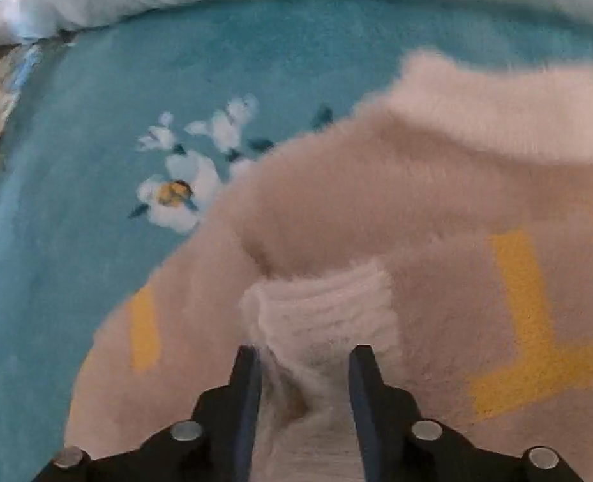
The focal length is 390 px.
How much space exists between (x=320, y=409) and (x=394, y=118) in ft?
0.377

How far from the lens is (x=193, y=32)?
253 mm

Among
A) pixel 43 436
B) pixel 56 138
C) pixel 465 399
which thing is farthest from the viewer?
pixel 56 138

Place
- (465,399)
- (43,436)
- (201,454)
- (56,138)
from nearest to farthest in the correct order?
1. (201,454)
2. (465,399)
3. (43,436)
4. (56,138)

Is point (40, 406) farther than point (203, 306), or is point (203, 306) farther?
point (40, 406)

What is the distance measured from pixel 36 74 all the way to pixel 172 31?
0.218 meters

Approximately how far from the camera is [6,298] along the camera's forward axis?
0.870 ft

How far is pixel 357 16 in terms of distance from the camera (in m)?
0.204

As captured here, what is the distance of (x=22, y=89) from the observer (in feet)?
1.142

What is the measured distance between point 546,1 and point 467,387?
8.00 inches

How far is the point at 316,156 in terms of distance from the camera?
6.13 inches

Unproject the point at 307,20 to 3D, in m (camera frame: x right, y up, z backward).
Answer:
(0.006, 0.139, -0.217)

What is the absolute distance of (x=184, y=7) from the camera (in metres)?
0.268

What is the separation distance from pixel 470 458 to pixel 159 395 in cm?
11.4

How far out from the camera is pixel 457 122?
0.470 feet

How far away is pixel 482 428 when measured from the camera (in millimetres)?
100

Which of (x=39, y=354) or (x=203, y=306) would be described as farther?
(x=39, y=354)

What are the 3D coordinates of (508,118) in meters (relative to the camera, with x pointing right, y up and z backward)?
(0.086, 0.051, -0.137)

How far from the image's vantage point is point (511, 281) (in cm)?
11.4

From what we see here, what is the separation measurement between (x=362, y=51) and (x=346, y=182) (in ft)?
0.323

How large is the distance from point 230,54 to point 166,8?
0.112 metres

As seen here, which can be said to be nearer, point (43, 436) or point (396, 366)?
point (396, 366)

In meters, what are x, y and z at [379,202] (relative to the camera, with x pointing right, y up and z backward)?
(0.031, 0.015, -0.142)
